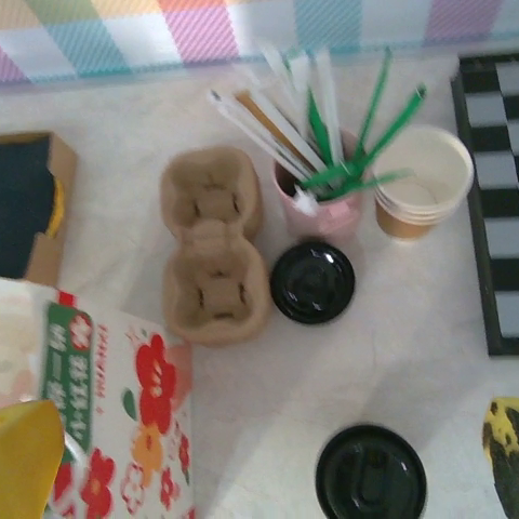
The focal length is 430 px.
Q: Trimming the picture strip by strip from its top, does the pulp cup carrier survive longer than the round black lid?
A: no
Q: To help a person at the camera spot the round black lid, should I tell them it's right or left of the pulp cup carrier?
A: right
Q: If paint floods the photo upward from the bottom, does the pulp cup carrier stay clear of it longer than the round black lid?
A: yes
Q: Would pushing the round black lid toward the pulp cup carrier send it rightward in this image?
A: no
